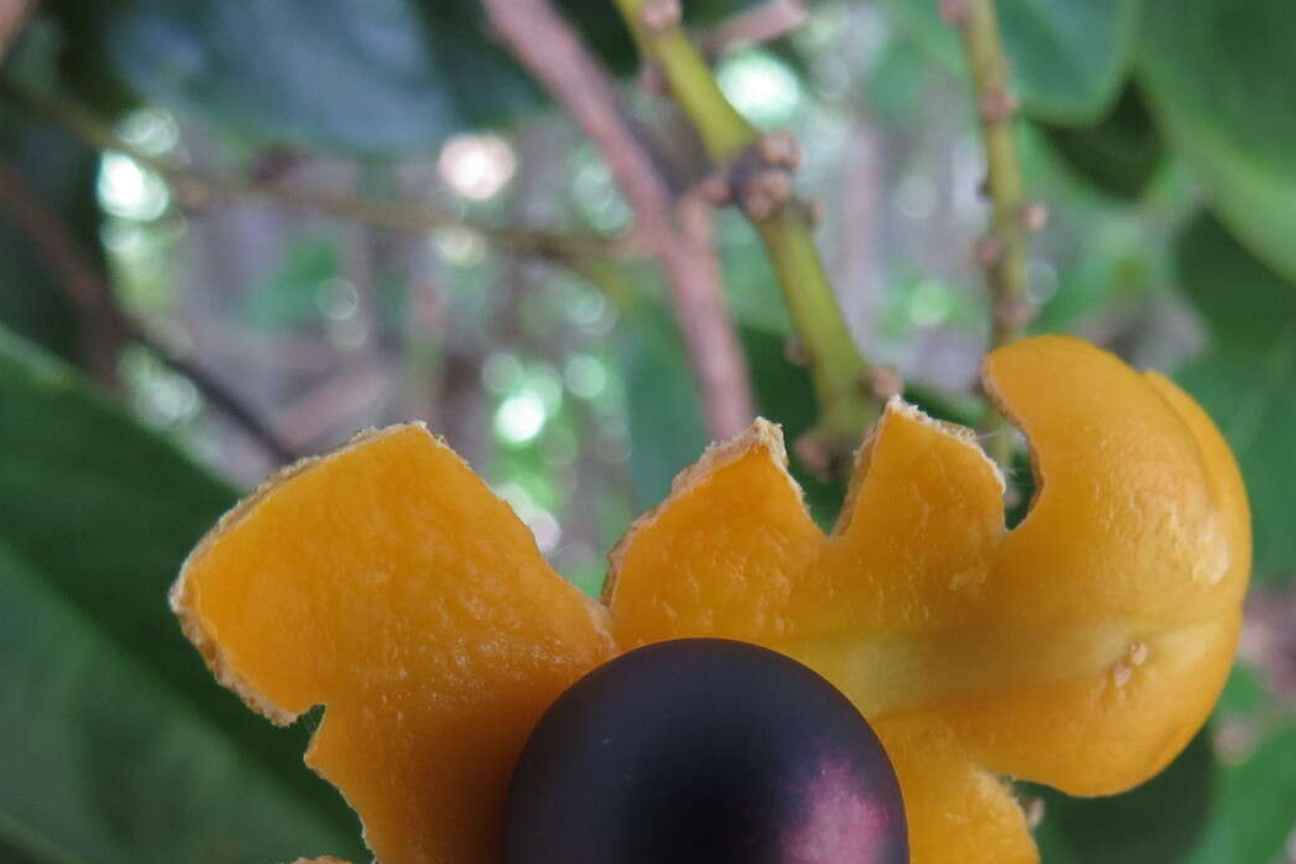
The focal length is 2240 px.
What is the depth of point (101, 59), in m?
0.176
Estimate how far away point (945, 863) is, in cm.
9.5
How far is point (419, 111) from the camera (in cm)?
18.3
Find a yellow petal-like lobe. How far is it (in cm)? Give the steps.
Location: (981, 592)
Opposite edges: (608, 602), (1243, 587)
Apparent span = √((1243 − 608)² + (602 − 587)²) = 635 px
Real span ≈ 2.7 cm
Distance = focal length × real span ÷ apparent span = 2240 × 2.7 ÷ 635 = 9.5 cm
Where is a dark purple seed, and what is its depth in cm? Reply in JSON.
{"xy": [703, 842], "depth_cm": 8.7}
